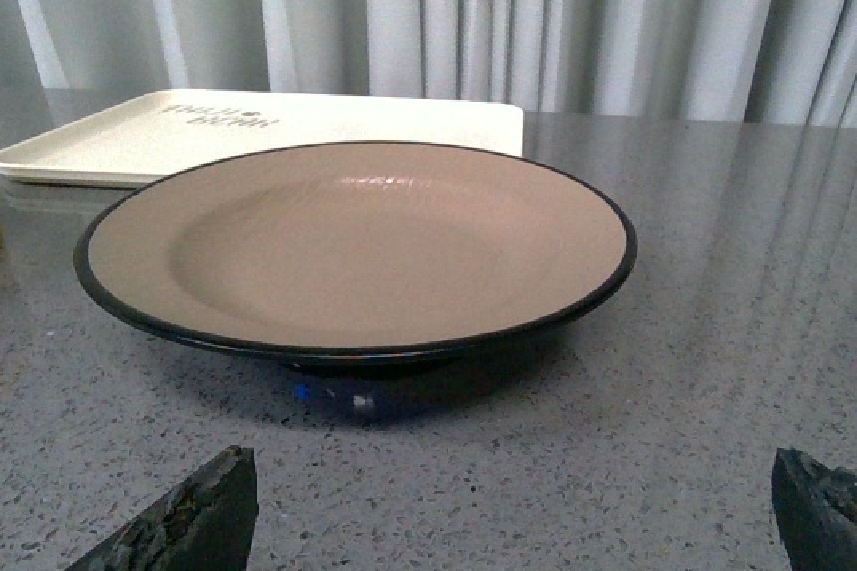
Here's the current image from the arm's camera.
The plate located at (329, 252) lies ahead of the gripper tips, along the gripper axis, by 0.21 m.
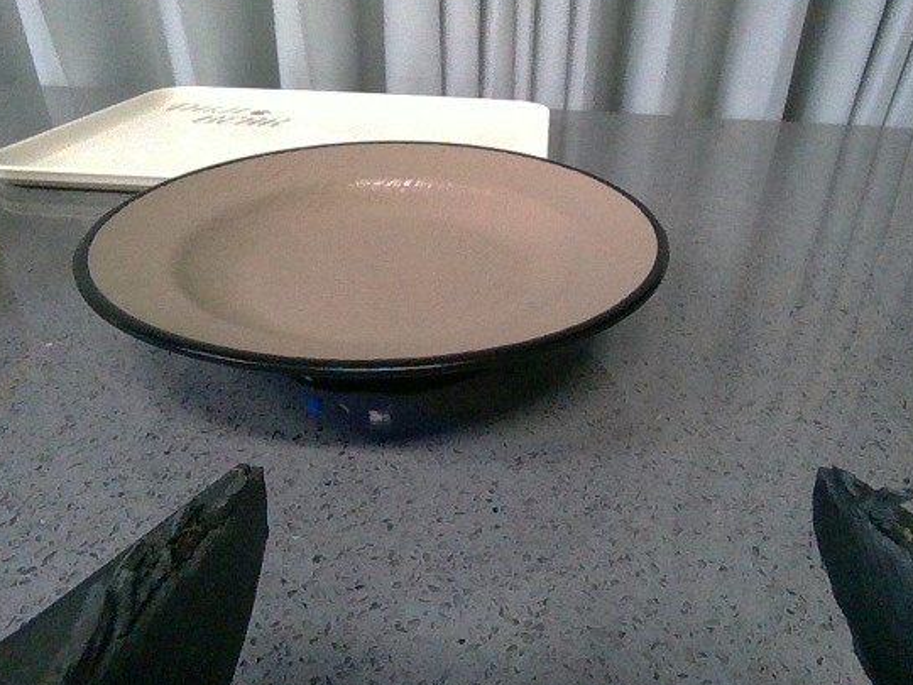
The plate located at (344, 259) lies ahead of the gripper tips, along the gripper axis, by 0.21 m.
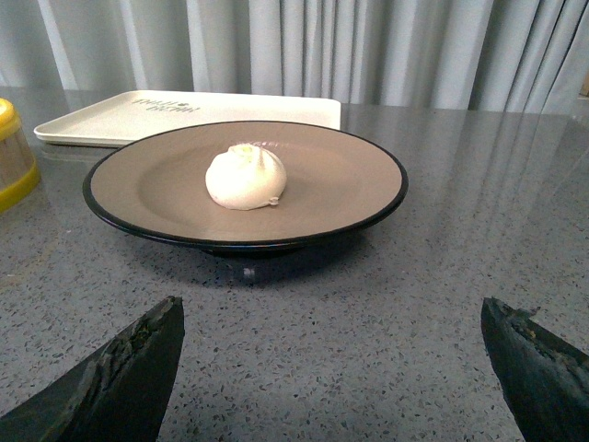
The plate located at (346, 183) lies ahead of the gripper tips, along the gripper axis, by 0.19 m.
